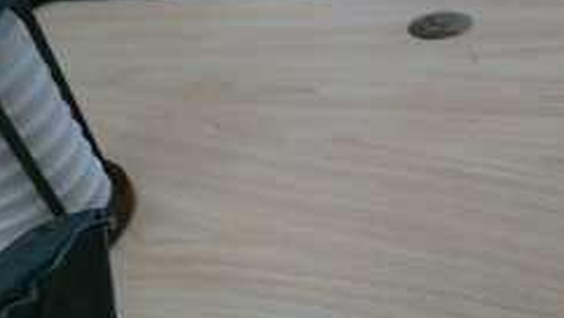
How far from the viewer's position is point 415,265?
0.724ft

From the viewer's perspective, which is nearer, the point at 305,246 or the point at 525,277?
the point at 525,277

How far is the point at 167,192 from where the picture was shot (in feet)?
1.01

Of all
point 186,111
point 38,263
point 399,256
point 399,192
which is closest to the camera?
point 38,263

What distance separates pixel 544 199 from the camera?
23.3 centimetres

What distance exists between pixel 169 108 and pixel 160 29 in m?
0.18

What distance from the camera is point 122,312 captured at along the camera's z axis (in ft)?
0.79

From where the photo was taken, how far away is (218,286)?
23.8 centimetres

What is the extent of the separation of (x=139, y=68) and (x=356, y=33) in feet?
0.65

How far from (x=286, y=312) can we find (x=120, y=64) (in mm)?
348

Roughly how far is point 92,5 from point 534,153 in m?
0.59

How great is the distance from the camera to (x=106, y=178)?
298 millimetres

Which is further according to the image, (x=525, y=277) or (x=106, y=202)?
(x=106, y=202)

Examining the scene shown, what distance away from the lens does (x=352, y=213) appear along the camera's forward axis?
0.838 ft

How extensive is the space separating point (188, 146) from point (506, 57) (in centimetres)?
22.1

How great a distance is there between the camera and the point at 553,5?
384mm

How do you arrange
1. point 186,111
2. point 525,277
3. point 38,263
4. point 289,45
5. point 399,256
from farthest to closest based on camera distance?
point 289,45 → point 186,111 → point 399,256 → point 525,277 → point 38,263

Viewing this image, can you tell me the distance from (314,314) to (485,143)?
0.14m

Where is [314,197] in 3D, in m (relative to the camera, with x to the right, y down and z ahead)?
(0.018, 0.021, 0.272)

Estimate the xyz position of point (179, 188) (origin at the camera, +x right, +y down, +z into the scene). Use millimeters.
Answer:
(-61, 18, 307)

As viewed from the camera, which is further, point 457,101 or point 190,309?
point 457,101

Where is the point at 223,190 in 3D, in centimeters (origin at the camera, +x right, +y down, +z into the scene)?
(-3.3, 1.9, 29.5)

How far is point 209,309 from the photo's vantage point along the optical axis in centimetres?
22.9
